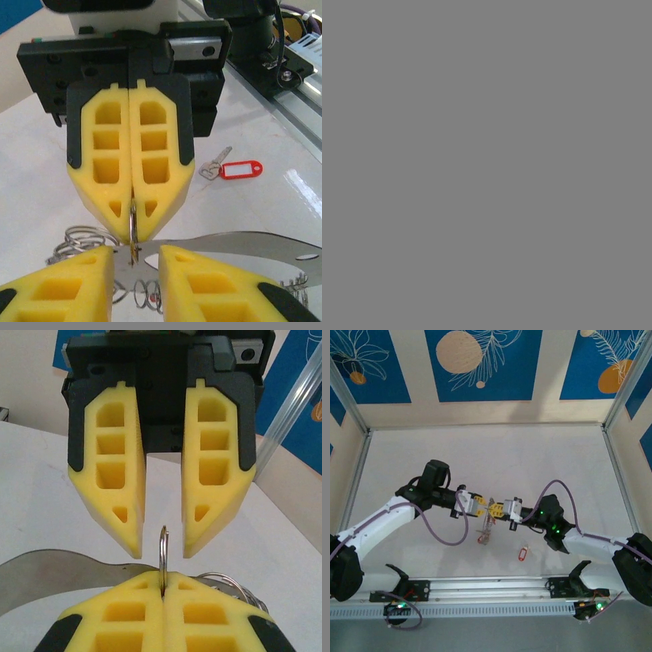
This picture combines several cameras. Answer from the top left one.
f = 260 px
Q1. In the left-right direction, how far is the loose key located at 212,164 from the fingers?
(A) left by 10 cm
(B) right by 10 cm
A1. (B) right by 10 cm

Q2. Quick one: lateral offset from the jaws to the red tag located at 241,169?
(A) right by 13 cm
(B) left by 13 cm
A2. (A) right by 13 cm

Q3. Quick check: fingertips to the red tag located at 241,169, along the approach axis, how far?
(A) 36 cm
(B) 21 cm
(C) 64 cm
A3. (B) 21 cm

Q4. Going 40 cm along the direction the fingers point: short of the loose key located at 212,164 still?
(A) Yes
(B) No
A4. (B) No

